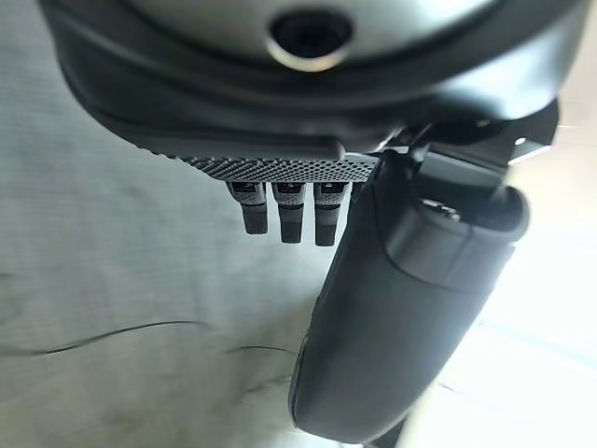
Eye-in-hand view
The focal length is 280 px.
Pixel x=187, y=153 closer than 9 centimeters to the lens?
Yes.
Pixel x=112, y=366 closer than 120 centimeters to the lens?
Yes.
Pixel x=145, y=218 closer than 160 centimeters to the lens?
Yes.
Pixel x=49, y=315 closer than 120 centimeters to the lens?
Yes.
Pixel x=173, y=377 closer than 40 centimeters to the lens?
No.
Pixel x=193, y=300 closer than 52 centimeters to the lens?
No.
